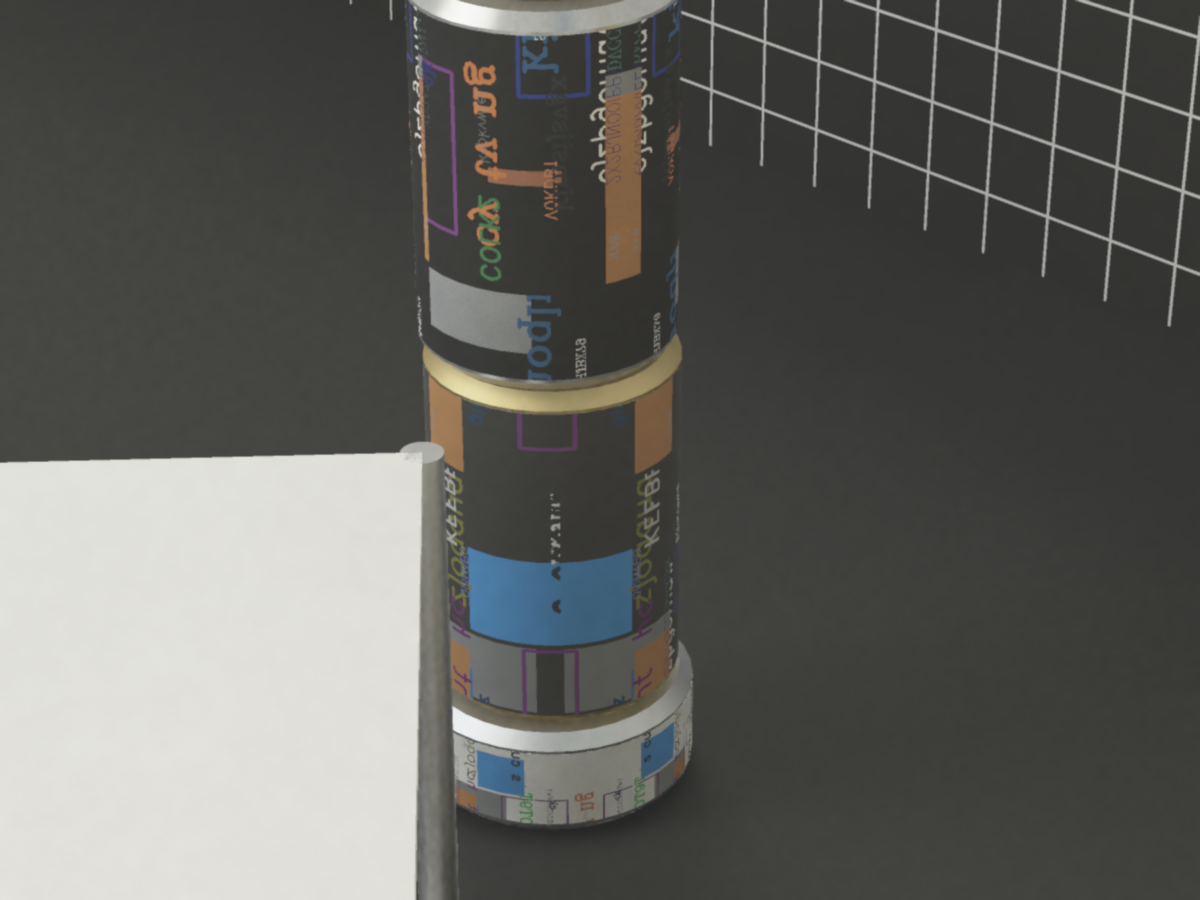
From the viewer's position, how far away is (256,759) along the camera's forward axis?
0.560 m

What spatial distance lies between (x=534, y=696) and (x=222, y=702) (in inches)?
10.86

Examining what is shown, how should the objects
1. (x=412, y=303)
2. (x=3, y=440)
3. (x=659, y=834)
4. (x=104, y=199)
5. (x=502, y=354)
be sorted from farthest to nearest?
(x=104, y=199), (x=412, y=303), (x=3, y=440), (x=659, y=834), (x=502, y=354)

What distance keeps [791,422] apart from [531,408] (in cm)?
30.1

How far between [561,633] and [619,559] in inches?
1.09

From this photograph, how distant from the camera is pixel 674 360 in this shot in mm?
823

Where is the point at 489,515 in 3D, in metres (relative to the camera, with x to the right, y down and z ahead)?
(-0.031, 0.018, 0.821)

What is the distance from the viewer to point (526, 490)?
31.98 inches

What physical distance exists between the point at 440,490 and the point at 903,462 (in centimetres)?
42.1

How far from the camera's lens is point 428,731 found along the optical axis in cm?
69.6

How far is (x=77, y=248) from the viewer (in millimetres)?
1221

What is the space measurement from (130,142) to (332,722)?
790 mm

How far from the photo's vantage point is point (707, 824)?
2.852 feet

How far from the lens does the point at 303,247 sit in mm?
1222

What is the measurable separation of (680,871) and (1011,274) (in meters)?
0.424

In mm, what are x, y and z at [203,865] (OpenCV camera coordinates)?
(-72, 76, 531)

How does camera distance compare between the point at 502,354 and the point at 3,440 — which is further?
the point at 3,440

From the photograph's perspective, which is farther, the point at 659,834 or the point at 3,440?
the point at 3,440

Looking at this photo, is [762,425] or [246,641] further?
[762,425]

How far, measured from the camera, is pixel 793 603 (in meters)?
0.977

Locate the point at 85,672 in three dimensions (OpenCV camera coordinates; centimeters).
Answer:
(-10.4, 4.5, 58.6)

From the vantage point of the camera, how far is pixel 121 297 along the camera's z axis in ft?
3.874

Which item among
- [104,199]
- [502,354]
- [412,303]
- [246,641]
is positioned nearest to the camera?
[246,641]
